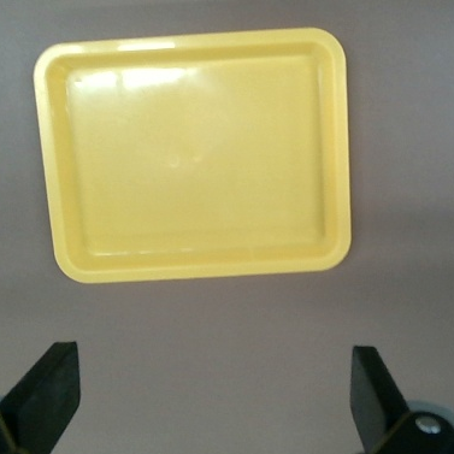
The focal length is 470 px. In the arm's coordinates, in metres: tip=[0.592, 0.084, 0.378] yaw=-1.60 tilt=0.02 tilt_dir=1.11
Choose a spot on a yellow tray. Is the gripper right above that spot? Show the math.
Yellow tray: at (194, 149)
Going straight down, the gripper lands at: (242, 200)
Offset right in the image ~ -0.055 m
Offset up in the image ~ 0.059 m
Image right, in the arm's axes = (cos(yaw), sin(yaw)) = (cos(-1.60), sin(-1.60)) = (-0.029, -1.000)
Image up, in the arm's axes = (-sin(yaw), cos(yaw)) = (1.000, -0.029)
Move = offset right * image right + offset up * image up = -0.055 * (-0.029, -1.000) + 0.059 * (1.000, -0.029) = (0.061, 0.053) m
Target = tip + move = (0.592, 0.084) + (0.061, 0.053) = (0.653, 0.137) m
Length of the move = sqrt(0.061**2 + 0.053**2) = 0.081 m
Lined up (within 0.02 m)? 0.081 >= 0.02, so no
